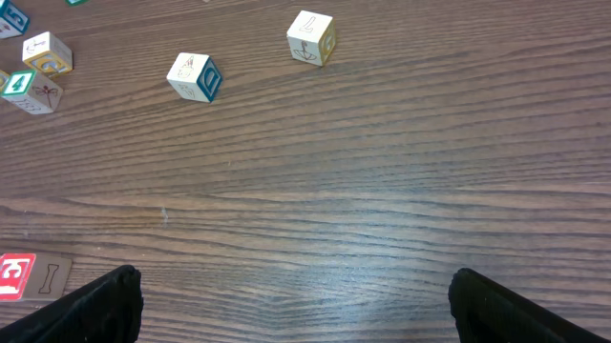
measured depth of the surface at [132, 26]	0.352 m
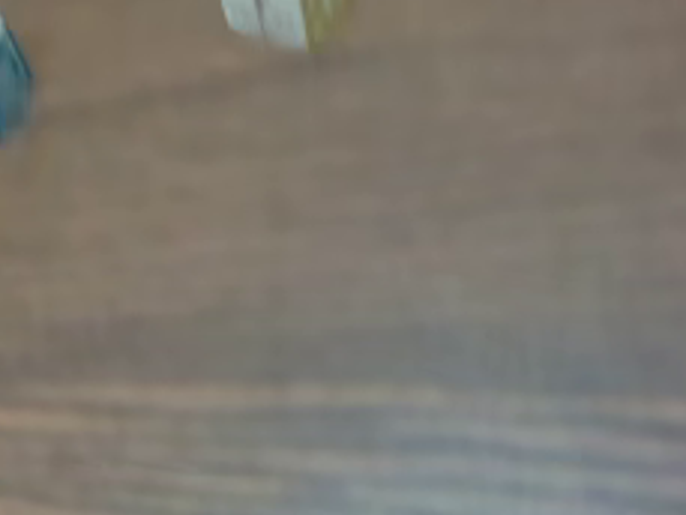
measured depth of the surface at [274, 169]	0.289 m
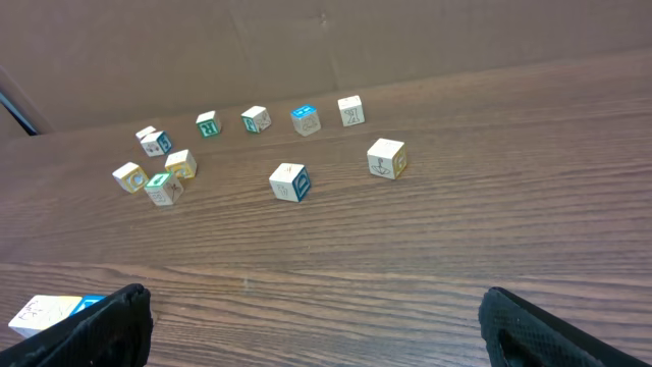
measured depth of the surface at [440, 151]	0.373 m
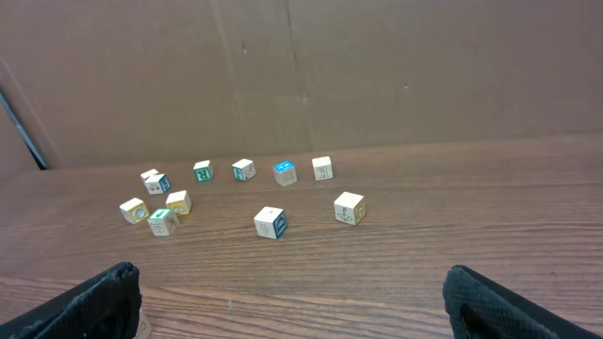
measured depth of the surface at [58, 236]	0.520 m
